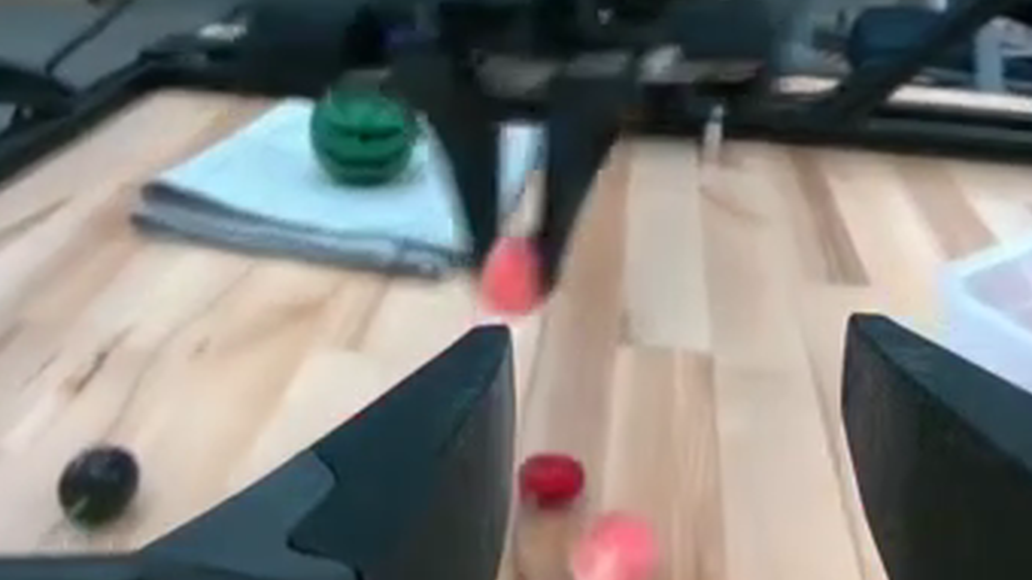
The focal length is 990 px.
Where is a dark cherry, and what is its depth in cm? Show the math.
Position in the image: (98, 487)
Opposite edges: (59, 487), (138, 487)
Apparent span = 138 - 59 = 79 px
Physical span ~ 2.4 cm
Depth = focal length * physical span / apparent span = 990 * 2.4 / 79 = 30.1 cm
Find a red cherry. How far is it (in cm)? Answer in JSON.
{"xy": [550, 472], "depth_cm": 34.2}
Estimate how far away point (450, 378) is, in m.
0.090
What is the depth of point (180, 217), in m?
0.512
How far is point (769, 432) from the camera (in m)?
0.393
